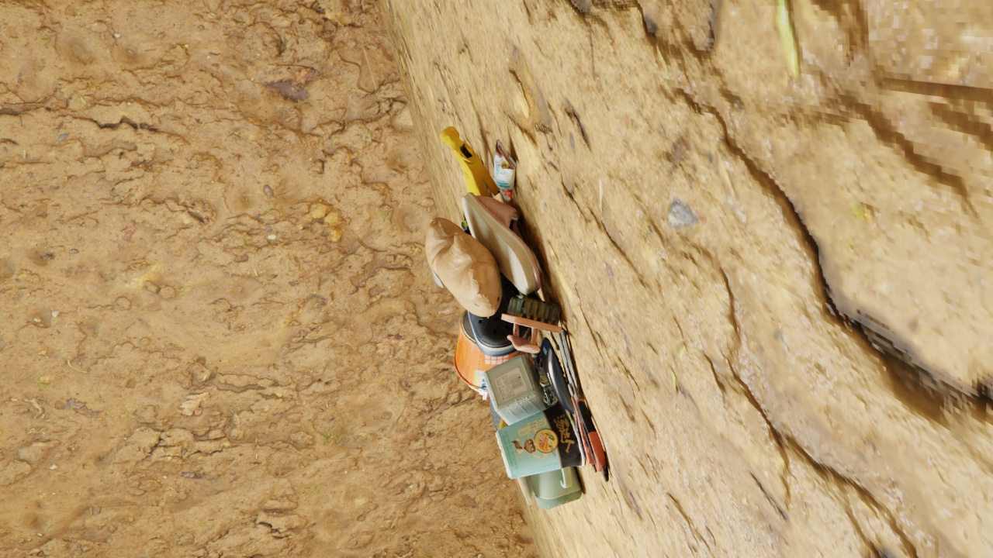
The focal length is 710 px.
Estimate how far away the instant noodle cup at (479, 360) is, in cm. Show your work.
Opposite edges: (463, 314), (518, 354)
Actual size across the line of sight ≈ 12.3 cm
Size in pixels = √((518 − 463)² + (354 − 314)²) = 68 px
Distance from the camera = focal length × actual size ÷ size in pixels = 710 × 12.3 ÷ 68 = 128.4 cm
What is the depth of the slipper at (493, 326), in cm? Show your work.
Opposite edges: (500, 274), (500, 357)
Actual size across the line of sight ≈ 14.0 cm
Size in pixels = 357 − 274 = 83 px
Distance from the camera = focal length × actual size ÷ size in pixels = 710 × 14.0 ÷ 83 = 119.8 cm
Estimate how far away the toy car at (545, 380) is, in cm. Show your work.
Opposite edges: (541, 348), (553, 405)
Actual size across the line of sight ≈ 9.2 cm
Size in pixels = √((553 − 541)² + (405 − 348)²) = 58 px
Distance from the camera = focal length × actual size ÷ size in pixels = 710 × 9.2 ÷ 58 = 112.6 cm
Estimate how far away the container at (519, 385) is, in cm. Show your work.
Opposite edges: (502, 363), (528, 417)
Actual size across the line of sight ≈ 10.1 cm
Size in pixels = √((528 − 502)² + (417 − 363)²) = 60 px
Distance from the camera = focal length × actual size ÷ size in pixels = 710 × 10.1 ÷ 60 = 119.5 cm
